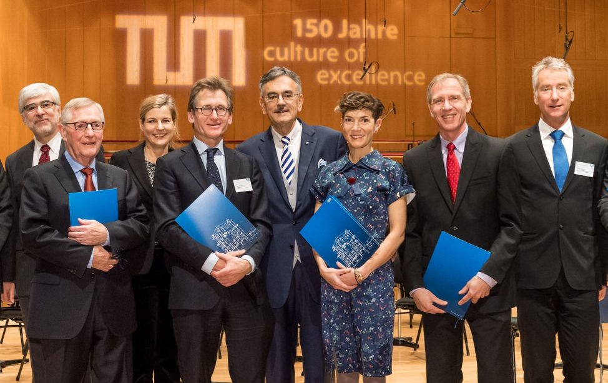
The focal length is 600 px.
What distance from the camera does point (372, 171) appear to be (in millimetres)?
2611

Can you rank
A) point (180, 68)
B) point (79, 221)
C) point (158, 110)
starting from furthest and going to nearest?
point (180, 68), point (158, 110), point (79, 221)

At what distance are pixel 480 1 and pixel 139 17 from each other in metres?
5.88

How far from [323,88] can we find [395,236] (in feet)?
26.4

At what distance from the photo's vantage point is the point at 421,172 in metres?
2.63

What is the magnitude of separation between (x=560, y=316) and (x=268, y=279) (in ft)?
4.35

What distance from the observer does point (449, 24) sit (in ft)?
34.5

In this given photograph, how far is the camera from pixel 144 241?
264cm

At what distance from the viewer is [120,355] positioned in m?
2.48

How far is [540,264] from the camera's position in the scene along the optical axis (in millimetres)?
2645

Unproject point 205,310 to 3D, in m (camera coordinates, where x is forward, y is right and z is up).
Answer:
(2.53, -0.42, -0.50)

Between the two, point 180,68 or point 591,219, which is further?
point 180,68

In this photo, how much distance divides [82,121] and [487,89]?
30.3 feet

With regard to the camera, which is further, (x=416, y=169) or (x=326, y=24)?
(x=326, y=24)

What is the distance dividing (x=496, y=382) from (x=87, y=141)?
6.42 feet

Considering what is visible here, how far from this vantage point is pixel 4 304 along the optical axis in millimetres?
4504

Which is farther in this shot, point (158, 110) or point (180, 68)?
point (180, 68)

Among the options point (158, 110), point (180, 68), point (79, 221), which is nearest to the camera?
point (79, 221)

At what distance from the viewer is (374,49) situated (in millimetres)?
10398

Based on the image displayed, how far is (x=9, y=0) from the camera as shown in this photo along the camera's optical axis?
8.19 m

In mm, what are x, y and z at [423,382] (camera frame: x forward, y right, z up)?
(3982, 798, -1277)

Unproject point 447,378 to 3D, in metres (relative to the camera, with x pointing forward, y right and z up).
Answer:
(2.54, 0.61, -0.79)

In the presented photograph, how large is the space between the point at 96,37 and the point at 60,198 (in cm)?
807
